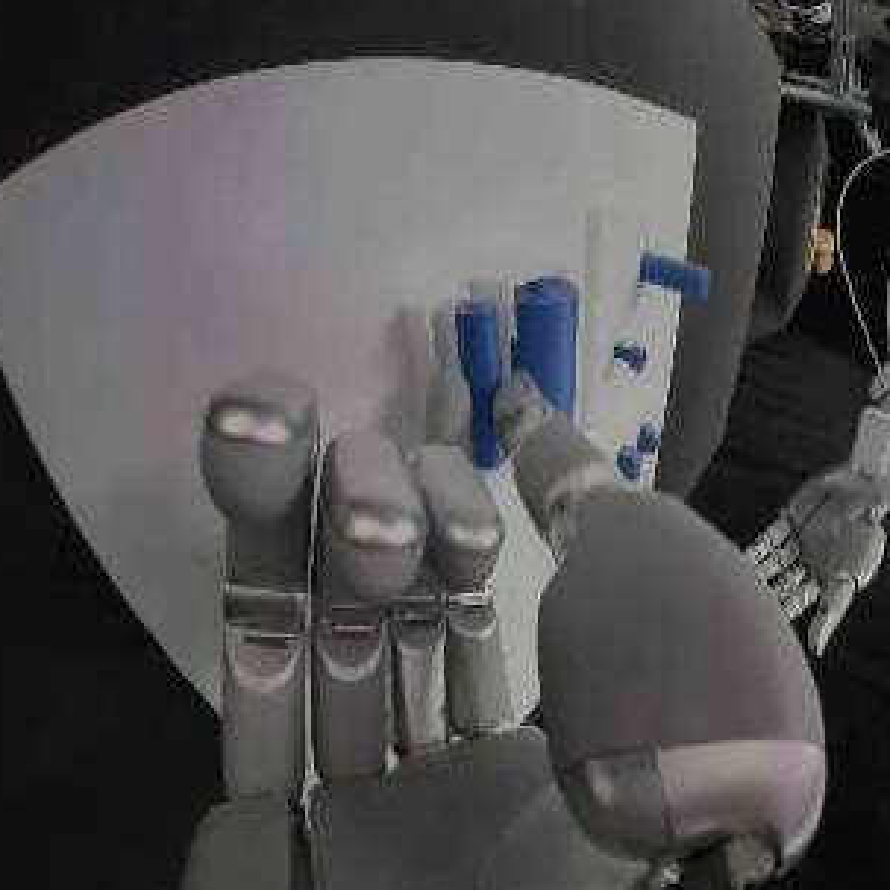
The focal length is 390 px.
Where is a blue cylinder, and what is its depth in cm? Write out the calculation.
Pixel: (547, 312)
Endpoints: (515, 344), (574, 347)
Span in the image = sqrt((574 - 515)^2 + (347 - 344)^2) = 59 px
True span: about 2.3 cm
Distance = focal length * true span / span in the image = 390 * 2.3 / 59 = 15.2 cm
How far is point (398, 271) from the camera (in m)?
0.123
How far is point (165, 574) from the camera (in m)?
0.095
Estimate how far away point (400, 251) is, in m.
0.121
